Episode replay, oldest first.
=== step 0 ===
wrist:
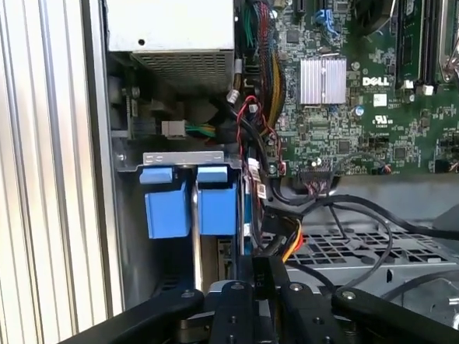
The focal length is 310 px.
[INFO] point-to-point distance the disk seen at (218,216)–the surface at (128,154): 2.5 in
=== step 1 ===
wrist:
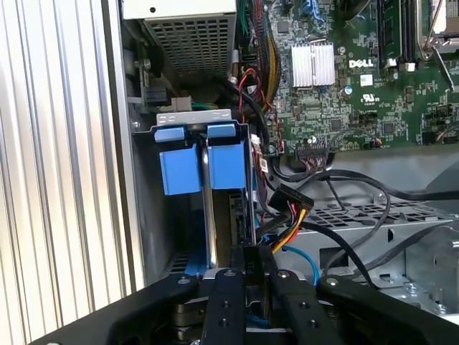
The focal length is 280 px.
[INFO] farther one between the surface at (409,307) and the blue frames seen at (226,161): the blue frames seen at (226,161)
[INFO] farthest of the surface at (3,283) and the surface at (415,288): the surface at (3,283)
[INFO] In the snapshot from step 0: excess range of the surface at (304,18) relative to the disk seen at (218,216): 4.7 in
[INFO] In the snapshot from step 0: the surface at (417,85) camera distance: 11.0 in
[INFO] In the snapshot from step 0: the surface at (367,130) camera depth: 11.9 in
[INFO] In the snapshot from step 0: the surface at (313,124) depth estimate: 11.9 in
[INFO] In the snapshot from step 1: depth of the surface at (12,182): 12.8 in
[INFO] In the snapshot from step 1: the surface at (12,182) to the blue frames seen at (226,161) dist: 11.6 in
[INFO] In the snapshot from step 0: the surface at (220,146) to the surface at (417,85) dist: 7.6 in
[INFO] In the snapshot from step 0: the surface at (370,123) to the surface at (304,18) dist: 4.7 in
